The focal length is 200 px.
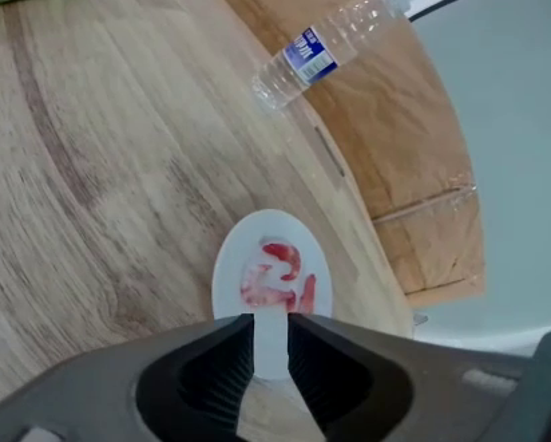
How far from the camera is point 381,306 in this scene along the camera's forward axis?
0.398 m

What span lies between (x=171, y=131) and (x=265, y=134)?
0.412 ft

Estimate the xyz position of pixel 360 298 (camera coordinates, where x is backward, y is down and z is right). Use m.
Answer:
(-0.323, 0.134, 0.147)

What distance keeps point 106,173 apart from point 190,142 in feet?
0.250

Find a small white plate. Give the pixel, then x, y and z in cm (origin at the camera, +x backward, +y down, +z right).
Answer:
(274, 227), at (-19.8, 0.6, -0.1)

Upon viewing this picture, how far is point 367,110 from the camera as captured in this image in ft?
1.253

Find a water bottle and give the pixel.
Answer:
(325, 44)

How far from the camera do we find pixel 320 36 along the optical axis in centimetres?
18.5

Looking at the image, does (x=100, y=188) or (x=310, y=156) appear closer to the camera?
(x=100, y=188)

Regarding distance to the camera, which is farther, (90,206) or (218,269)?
(218,269)

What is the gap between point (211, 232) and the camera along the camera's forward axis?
157 millimetres

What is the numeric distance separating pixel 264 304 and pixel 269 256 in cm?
4.4

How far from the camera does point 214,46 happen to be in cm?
22.4

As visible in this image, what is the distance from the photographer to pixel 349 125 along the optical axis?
1.363ft

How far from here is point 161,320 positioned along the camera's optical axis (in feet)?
0.365

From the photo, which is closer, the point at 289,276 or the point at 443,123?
the point at 289,276

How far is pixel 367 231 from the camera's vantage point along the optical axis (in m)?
0.435

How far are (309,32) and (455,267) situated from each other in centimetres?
69.0

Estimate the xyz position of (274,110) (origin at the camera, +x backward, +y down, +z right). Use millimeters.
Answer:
(-284, -168, -1)
